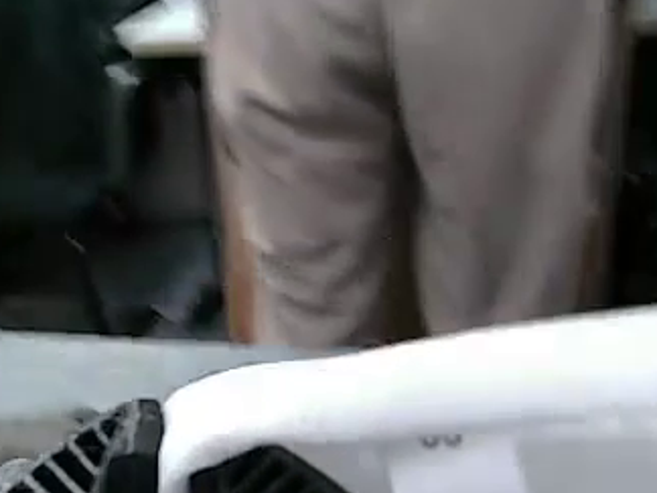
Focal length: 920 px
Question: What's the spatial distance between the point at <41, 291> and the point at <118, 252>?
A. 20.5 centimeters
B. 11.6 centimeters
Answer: A.

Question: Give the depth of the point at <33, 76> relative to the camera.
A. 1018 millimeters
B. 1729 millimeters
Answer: B.

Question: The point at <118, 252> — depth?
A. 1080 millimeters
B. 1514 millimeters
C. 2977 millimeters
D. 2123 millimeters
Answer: D.

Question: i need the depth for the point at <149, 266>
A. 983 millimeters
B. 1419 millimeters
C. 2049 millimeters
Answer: C.

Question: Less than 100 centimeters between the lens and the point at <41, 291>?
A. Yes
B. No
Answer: B.

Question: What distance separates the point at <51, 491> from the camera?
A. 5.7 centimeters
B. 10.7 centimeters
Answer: B.

